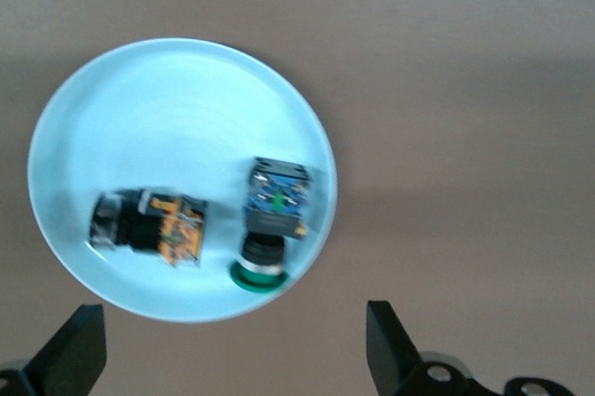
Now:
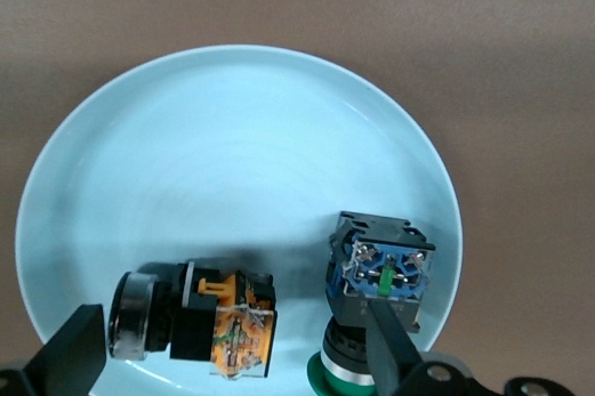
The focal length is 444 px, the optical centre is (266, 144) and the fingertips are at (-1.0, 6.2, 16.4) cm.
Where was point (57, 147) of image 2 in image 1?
[57, 105]
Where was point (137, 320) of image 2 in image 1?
[109, 222]
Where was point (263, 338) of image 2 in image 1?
[195, 238]
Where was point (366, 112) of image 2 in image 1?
[272, 89]
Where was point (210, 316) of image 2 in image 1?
[157, 219]
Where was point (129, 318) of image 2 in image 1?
[104, 221]
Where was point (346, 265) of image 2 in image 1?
[252, 189]
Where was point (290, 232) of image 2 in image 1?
[220, 170]
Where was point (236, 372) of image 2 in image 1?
[176, 262]
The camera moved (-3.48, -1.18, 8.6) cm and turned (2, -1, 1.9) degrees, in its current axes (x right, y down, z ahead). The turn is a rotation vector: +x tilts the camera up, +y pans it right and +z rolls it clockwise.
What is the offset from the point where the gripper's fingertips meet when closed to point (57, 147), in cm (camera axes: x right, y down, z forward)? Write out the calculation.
In image 1: (57, 105)
Lens distortion: small, but the shift is too small to rely on once the turn is undone
Depth by eye: about 17.5 cm
Right of the camera = (x - centre x) * depth / focal length = (57 - 266) * 17.5 / 444 = -8.2 cm
Down from the camera = (y - centre y) * depth / focal length = (147 - 144) * 17.5 / 444 = 0.1 cm
Offset = (right, down, depth) - fingertips = (-8.2, 0.1, 17.5) - (-1.0, 6.2, 16.4) = (-7.2, -6.1, 1.1) cm
Between the fingers? no
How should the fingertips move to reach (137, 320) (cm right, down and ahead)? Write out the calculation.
In image 1: (109, 222)
Lens distortion: small
Without the rotation = (109, 222) rotated by (-2, 1, -1.9) degrees = (120, 243)
Disparity in y = 243 - 320 = -77 px
Pixels from centre = 243 - 144 = 99 px
Depth = (focal length * move down - pixels from centre * move ahead) / disparity = (444 * (-1.18) - 99 * 8.6) / (-77) = (-523.92 - 851.4) / (-77) = -1375.32 / (-77) = 17.9 cm
Right of the camera = (x - centre x) * depth / focal length = (137 - 266) * 17.9 / 444 = -5.2 cm
Down from the camera = (y - centre y) * depth / focal length = (320 - 144) * 17.9 / 444 = 7.1 cm
Offset = (right, down, depth) - fingertips = (-5.2, 7.1, 17.9) - (-1.0, 6.2, 16.4) = (-4.2, 0.9, 1.5) cm
Between the fingers? maybe
